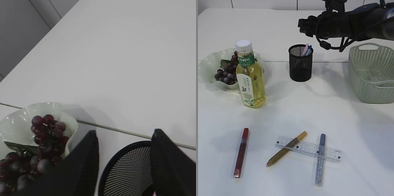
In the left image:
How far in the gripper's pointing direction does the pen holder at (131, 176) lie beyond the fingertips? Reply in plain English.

Counting only the direction the gripper points, the pen holder at (131, 176) is ahead of the jaw tips by 0.066 m.

